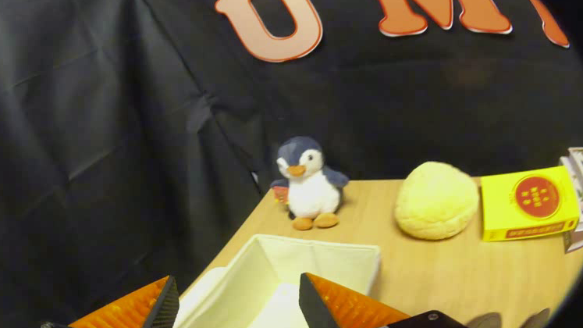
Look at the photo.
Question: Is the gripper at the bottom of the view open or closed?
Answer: The gripper is open, with a gap between its two fingers.

Question: Which is at less depth: the round yellow cushion at pixel column 436, row 200 or the cream fabric storage box at pixel column 267, row 321?
Answer: the cream fabric storage box

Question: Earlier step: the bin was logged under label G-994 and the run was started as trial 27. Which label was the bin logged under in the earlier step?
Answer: The bin was logged under label G-994.

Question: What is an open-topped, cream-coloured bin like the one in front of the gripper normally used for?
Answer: It is normally used for holding and storing small items.

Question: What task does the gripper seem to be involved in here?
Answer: It seems to be a tabletop pick-and-place task, perhaps putting items into the bin, though nothing is being held yet.

